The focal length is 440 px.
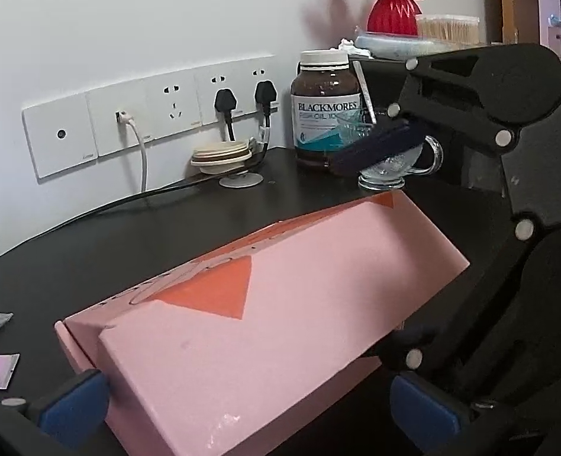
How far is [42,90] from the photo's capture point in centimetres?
46.2

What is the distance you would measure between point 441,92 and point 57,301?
1.109 ft

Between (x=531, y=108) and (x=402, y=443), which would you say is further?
(x=402, y=443)

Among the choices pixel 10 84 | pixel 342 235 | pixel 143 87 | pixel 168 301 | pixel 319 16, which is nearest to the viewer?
pixel 168 301

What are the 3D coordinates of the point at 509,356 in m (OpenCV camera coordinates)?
(0.079, 0.042, 0.132)

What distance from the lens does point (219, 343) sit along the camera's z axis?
142 mm

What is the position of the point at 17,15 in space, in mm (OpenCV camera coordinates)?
(-302, -261, 413)

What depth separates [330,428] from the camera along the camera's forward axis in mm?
220

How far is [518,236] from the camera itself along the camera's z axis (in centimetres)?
14.1

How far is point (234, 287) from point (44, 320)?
251 millimetres

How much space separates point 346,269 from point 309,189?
1.238 feet

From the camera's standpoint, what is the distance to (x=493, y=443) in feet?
0.236

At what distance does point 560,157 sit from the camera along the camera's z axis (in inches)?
5.36

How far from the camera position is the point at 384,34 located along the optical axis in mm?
683

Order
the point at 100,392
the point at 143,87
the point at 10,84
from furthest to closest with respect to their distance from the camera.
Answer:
the point at 143,87
the point at 10,84
the point at 100,392

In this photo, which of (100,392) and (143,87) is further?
(143,87)

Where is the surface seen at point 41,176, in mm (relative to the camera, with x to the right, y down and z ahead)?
(-290, -69, 483)

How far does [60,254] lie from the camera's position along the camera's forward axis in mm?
438

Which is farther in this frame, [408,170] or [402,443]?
[408,170]

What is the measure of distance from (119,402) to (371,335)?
9.8 centimetres

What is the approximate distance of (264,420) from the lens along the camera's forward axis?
0.133 metres

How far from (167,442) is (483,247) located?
364 mm
